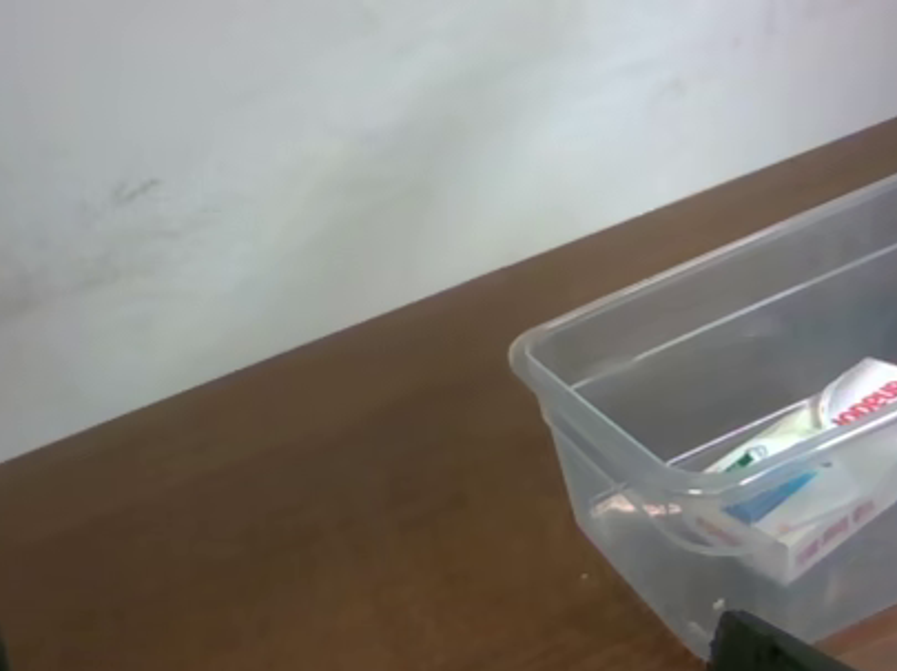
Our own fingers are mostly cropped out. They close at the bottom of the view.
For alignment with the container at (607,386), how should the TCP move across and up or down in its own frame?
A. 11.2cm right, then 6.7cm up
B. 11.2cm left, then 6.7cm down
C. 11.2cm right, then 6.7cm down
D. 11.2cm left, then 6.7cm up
C. 11.2cm right, then 6.7cm down
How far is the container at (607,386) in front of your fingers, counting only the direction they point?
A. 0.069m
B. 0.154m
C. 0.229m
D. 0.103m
C. 0.229m
